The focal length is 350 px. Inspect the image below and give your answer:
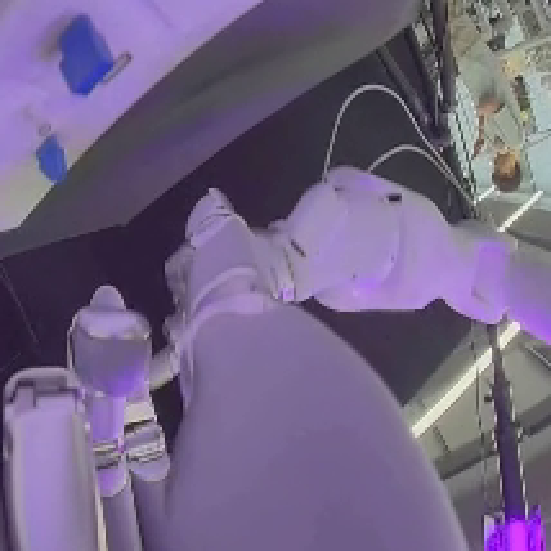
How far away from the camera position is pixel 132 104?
270 millimetres

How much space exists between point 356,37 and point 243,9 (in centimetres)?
30.5

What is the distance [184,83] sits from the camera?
302mm

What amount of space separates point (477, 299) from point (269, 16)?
38.5cm

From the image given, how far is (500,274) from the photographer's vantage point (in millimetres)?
457

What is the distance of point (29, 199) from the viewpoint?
0.273m

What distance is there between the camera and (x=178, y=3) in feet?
0.585

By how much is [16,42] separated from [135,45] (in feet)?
0.267

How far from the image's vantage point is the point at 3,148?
178 mm

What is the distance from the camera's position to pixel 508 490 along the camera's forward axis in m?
0.563

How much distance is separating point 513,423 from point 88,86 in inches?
32.00

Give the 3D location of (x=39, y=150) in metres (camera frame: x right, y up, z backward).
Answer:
(-0.165, 0.081, -0.212)

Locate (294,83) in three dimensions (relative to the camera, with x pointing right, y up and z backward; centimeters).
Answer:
(3.8, 24.9, -54.9)

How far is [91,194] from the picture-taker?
40.7 centimetres

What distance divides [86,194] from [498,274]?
55.7cm

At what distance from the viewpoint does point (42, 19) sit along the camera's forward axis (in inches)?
4.55

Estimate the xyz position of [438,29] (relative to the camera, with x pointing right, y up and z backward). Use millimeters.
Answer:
(328, 391, -611)

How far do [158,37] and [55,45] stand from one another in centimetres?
7.6
